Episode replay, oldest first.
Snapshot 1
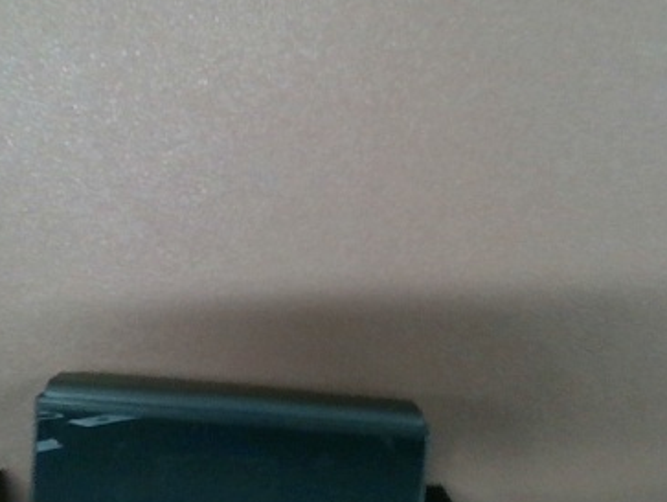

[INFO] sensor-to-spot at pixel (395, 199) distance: 14.7cm
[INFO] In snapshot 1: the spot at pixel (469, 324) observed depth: 14.9cm
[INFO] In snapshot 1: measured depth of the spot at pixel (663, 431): 15.2cm
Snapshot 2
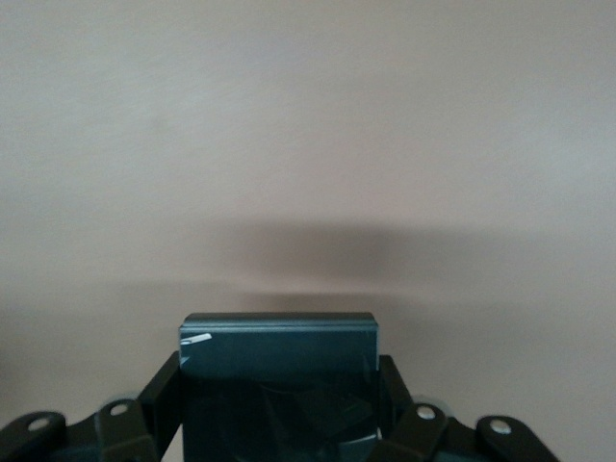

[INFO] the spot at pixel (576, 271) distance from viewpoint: 22.9cm
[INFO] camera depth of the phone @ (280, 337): 14.1cm
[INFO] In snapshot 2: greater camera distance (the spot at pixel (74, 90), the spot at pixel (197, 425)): The spot at pixel (74, 90)
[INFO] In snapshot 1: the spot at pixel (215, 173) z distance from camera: 14.4cm
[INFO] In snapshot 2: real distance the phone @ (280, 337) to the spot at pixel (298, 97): 13.0cm
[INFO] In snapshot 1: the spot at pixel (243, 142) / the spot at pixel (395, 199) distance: 3.3cm
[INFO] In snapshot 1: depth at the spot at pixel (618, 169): 15.0cm
